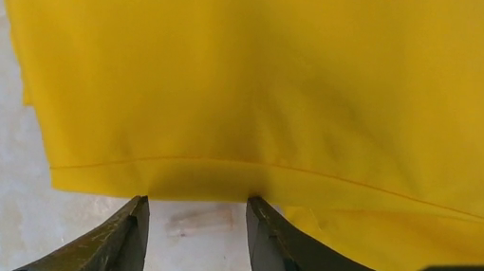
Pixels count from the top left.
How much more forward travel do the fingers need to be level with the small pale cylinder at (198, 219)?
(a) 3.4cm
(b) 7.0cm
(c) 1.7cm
c
